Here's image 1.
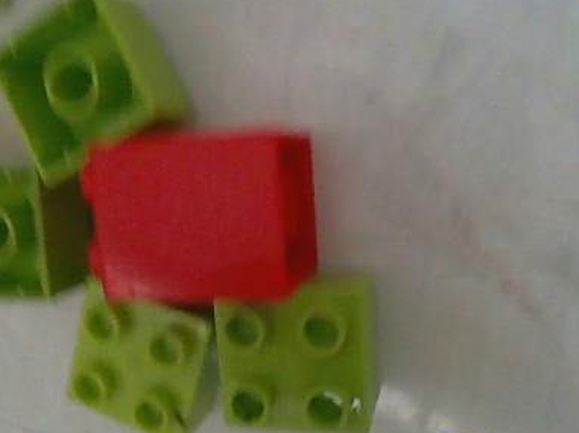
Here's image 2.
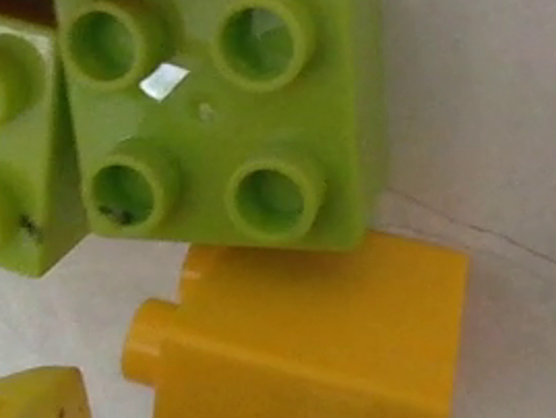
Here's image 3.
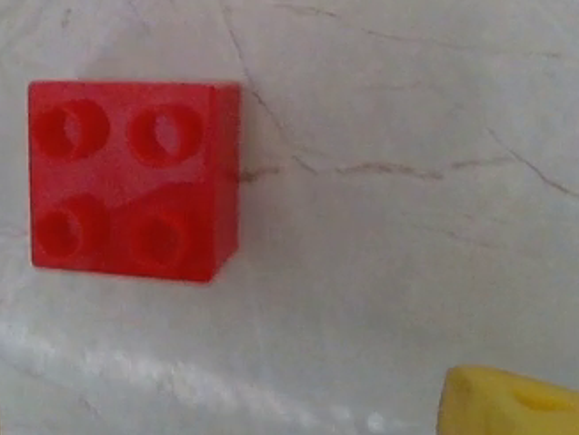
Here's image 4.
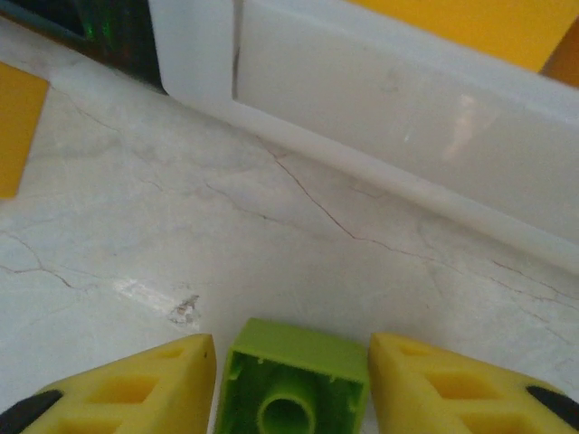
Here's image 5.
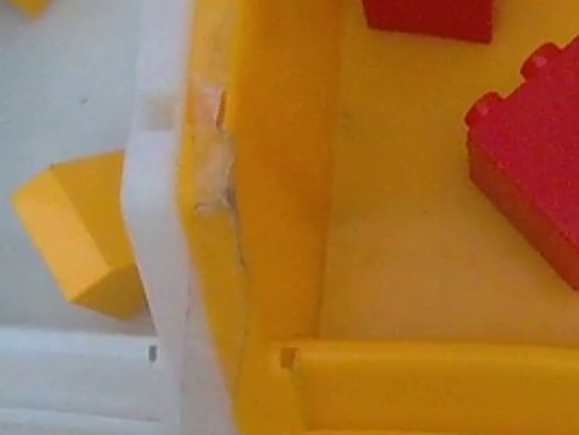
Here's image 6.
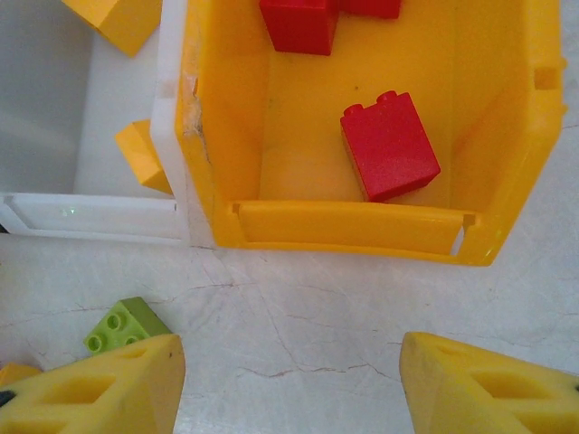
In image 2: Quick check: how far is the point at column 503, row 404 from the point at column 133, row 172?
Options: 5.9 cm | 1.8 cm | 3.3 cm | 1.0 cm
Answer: 5.9 cm
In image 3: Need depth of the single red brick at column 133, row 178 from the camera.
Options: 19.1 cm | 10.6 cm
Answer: 10.6 cm
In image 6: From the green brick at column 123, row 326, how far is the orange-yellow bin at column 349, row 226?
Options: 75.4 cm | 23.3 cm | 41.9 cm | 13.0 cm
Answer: 13.0 cm
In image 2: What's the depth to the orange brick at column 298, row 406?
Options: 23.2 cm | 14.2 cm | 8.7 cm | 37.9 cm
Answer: 8.7 cm
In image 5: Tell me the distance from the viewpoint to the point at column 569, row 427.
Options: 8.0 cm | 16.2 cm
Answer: 16.2 cm
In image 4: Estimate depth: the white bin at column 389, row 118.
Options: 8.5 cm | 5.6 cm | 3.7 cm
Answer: 5.6 cm
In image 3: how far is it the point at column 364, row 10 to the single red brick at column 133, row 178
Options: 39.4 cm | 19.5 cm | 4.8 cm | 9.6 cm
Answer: 4.8 cm
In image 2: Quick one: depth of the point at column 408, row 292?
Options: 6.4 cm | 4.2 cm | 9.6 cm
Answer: 9.6 cm
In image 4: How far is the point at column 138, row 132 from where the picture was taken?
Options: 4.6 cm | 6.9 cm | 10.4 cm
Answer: 10.4 cm
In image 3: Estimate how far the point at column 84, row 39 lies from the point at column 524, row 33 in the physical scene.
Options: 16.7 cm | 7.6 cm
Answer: 7.6 cm
